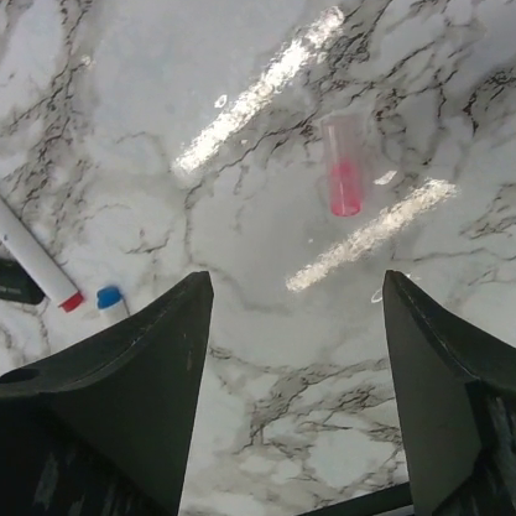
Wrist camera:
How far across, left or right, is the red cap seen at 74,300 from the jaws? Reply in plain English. I'd say 12.8 cm left.
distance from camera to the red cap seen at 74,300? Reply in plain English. Roughly 27.0 cm from the viewpoint.
